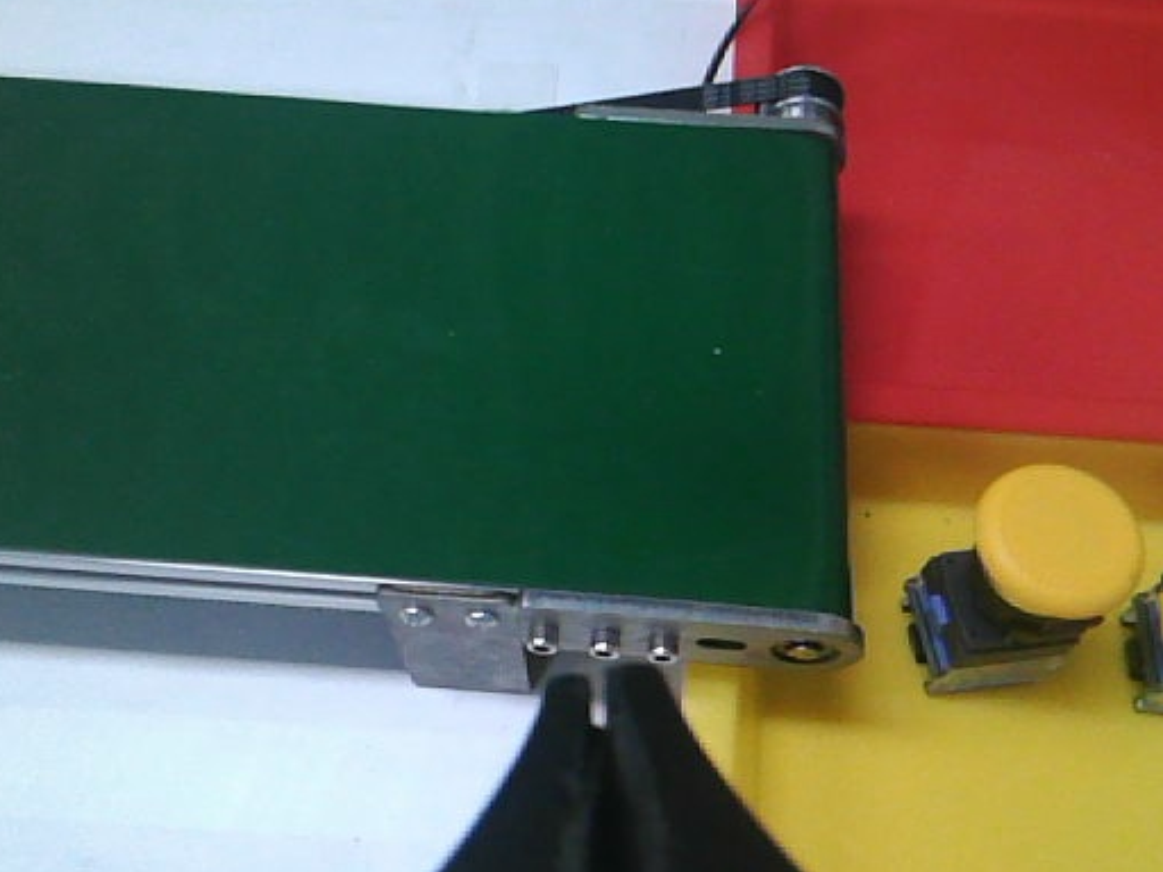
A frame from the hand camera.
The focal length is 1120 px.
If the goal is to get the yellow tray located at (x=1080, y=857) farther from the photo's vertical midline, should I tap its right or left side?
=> left
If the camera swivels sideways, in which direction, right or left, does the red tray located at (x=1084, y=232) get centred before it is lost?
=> right
